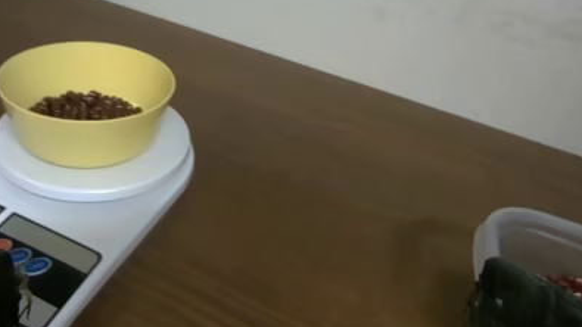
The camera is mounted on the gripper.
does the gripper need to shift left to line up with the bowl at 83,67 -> Yes
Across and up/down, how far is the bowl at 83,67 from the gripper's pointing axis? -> Left by 13.7 cm, down by 6.2 cm
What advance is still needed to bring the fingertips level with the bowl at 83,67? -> 28.9 cm
